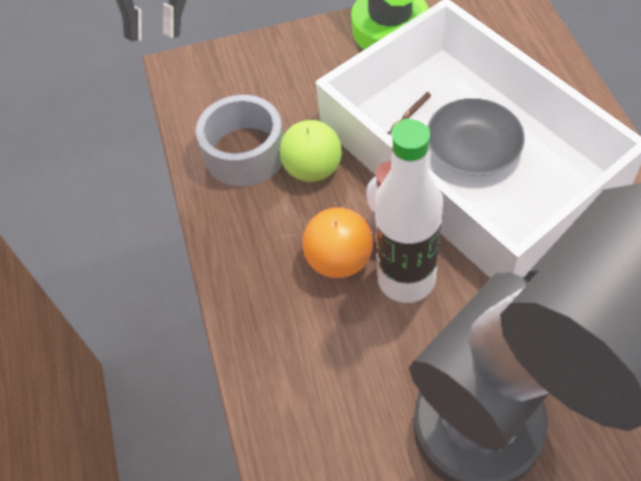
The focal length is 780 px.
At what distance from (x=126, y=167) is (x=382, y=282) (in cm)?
127.2

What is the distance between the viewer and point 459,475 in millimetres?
660

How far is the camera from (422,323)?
0.773 meters

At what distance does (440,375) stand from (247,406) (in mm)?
258

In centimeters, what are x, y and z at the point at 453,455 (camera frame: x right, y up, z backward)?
(11.5, -18.4, -66.8)

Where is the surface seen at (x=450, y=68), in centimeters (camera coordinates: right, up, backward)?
(16.0, 21.3, -94.8)

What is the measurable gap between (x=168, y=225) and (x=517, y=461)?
1.285 meters

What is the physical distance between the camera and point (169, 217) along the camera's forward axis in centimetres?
182.9

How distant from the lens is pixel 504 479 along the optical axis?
2.150 ft

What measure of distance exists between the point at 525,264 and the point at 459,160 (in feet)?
0.546

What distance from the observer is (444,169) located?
34.13 inches

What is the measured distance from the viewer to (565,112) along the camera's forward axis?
2.768ft

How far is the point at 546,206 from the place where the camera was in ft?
2.724

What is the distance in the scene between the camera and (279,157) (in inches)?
34.55

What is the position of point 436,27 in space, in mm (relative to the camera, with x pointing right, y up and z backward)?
(140, 257, -922)

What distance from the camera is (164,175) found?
6.216 feet
